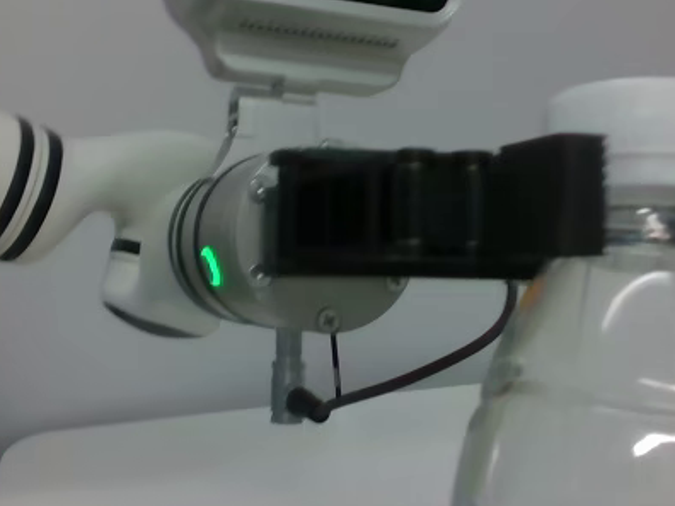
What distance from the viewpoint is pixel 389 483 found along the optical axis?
64.9 centimetres

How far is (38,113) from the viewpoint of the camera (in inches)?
26.68

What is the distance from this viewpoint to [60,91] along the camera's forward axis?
674 millimetres

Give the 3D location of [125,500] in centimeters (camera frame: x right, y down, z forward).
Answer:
(-13.3, 15.5, 65.2)

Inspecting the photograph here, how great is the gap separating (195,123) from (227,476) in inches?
9.22

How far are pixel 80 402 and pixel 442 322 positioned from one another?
0.271 metres

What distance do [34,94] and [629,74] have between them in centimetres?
39.7

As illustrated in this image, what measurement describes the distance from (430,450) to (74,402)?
26.2 cm

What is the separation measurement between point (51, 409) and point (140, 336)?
0.279 ft

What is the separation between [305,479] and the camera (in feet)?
2.165

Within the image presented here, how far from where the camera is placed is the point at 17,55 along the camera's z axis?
2.174ft

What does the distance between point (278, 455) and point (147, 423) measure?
112mm

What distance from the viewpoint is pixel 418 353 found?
77.9 cm

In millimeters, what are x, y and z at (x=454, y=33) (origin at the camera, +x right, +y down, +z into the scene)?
(78, -146, 686)

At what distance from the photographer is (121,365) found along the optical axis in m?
0.747

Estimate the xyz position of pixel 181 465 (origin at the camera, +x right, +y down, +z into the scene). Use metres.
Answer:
(-0.103, 0.141, 0.687)

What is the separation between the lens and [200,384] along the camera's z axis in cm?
76.1

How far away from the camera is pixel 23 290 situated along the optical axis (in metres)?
0.717
